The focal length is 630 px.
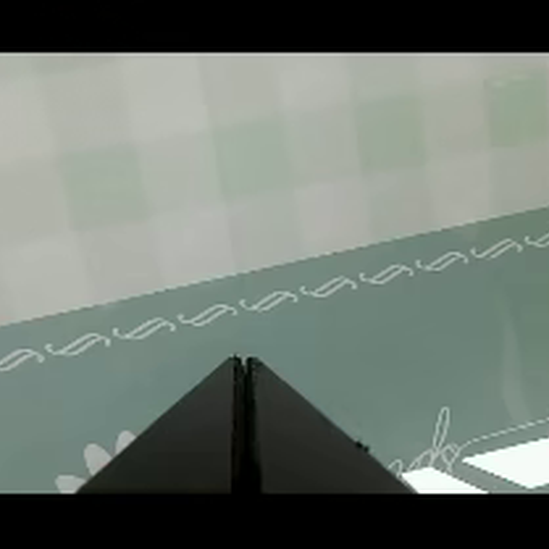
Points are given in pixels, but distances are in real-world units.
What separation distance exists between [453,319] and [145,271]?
0.588ft

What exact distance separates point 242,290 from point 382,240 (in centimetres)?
8.3

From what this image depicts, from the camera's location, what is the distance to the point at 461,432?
1.259 ft

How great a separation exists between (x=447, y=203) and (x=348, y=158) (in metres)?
0.07

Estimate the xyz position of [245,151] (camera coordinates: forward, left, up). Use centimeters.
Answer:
(33.0, 1.5, 6.4)

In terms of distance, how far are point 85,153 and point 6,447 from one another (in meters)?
0.16

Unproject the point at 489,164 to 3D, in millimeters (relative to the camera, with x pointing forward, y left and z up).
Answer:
(363, -122, 63)

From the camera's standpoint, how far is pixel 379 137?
34.5 centimetres

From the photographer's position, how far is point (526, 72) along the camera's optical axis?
0.36 m

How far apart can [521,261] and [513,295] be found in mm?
21

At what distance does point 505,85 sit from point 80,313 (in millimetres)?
264

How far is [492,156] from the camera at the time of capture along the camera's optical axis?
0.36 m

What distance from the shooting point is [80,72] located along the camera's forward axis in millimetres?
305

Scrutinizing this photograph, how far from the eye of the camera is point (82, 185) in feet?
1.03

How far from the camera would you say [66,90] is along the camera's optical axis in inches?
12.00

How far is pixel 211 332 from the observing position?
339 mm

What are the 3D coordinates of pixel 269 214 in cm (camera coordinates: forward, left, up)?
(33.7, 0.3, 3.2)

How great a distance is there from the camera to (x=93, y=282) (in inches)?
12.63
